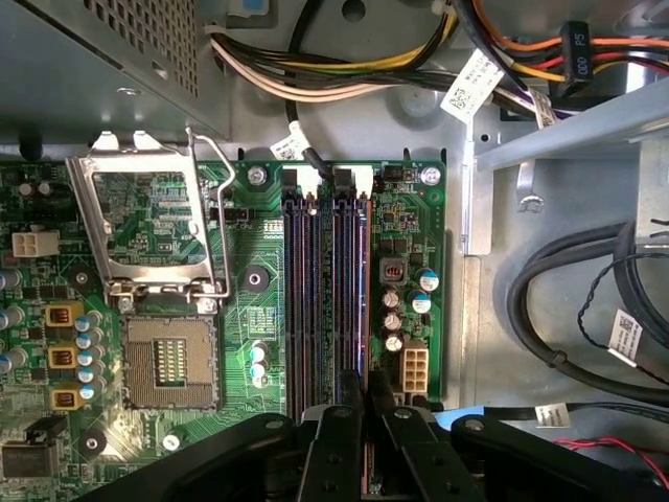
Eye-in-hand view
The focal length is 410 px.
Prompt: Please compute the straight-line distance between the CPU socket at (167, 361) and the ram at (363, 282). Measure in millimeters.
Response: 94

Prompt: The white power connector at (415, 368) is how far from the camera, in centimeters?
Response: 16.8

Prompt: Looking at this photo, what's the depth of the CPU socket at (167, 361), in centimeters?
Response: 18.0

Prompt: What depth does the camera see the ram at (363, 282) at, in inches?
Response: 6.3

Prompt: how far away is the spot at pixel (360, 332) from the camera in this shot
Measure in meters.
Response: 0.161

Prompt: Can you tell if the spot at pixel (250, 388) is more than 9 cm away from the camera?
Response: yes

